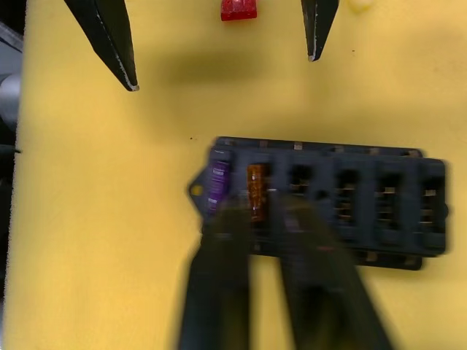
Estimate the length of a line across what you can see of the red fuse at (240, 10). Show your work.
Real size ≈ 1.7 cm
Endpoints: (221, 10), (256, 10)
Size in the image = 256 - 221 = 35 px
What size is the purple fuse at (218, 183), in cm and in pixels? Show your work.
Real size ≈ 1.8 cm
Endpoints: (216, 207), (221, 161)
Size in the image = sqrt((221 - 216)^2 + (207 - 161)^2) = 46 px
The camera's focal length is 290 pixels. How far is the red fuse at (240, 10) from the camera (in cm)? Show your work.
Distance from the camera = focal length * real size / size in the image = 290 * 1.7 / 35 = 14.1 cm
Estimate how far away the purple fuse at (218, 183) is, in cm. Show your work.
Distance from the camera = focal length * real size / size in the image = 290 * 1.8 / 46 = 11.3 cm
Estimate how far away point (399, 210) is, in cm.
10.0
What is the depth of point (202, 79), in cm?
13.9
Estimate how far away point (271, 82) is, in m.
0.136
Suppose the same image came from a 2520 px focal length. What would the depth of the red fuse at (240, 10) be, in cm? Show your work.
Distance from the camera = focal length * real size / size in the image = 2520 * 1.7 / 35 = 122.4 cm
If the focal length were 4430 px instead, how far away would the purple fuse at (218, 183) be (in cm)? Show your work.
Distance from the camera = focal length * real size / size in the image = 4430 * 1.8 / 46 = 173.3 cm
